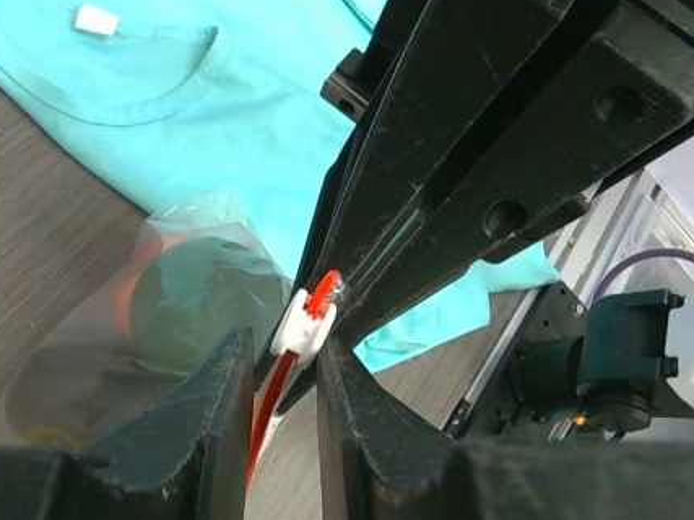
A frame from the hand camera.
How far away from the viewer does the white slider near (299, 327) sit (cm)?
approx. 15.3 centimetres

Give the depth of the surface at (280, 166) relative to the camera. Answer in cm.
approx. 47.5 centimetres

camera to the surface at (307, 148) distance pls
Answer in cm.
approx. 48.9 centimetres

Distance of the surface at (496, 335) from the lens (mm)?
approx. 555 millimetres

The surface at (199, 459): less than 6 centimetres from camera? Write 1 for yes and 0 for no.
0

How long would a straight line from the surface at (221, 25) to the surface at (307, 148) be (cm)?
approx. 11.5 centimetres

